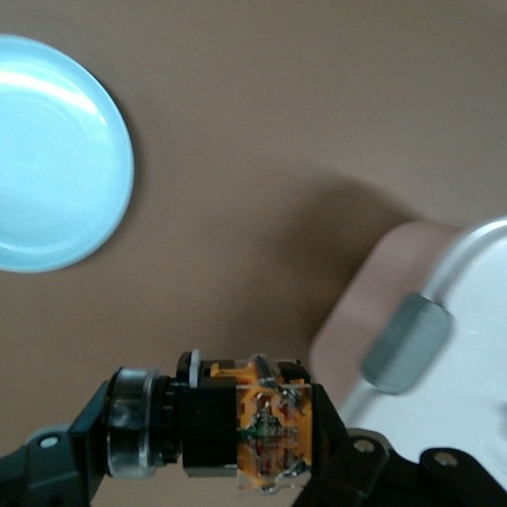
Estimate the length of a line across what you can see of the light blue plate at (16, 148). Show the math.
Real size ≈ 18.8 cm
Edge pixels: (15, 36), (15, 270)
Size in the image = 270 - 36 = 234 px
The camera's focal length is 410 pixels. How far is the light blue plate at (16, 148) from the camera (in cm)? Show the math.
Depth = focal length * real size / size in the image = 410 * 18.8 / 234 = 32.9 cm
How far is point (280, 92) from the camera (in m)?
0.36
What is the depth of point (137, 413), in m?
0.13
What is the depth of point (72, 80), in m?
0.33
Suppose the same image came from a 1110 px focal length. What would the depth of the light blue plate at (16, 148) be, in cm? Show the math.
Depth = focal length * real size / size in the image = 1110 * 18.8 / 234 = 89.2 cm
